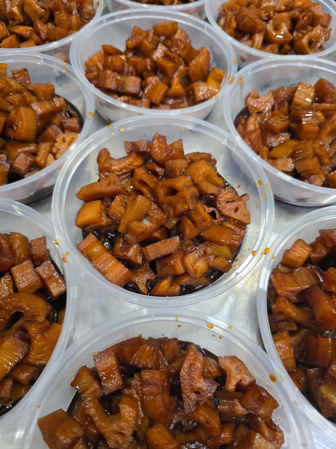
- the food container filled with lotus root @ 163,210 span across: 14.2 cm
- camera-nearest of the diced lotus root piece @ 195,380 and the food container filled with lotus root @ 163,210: the diced lotus root piece
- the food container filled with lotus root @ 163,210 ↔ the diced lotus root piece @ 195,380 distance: 10.0 cm
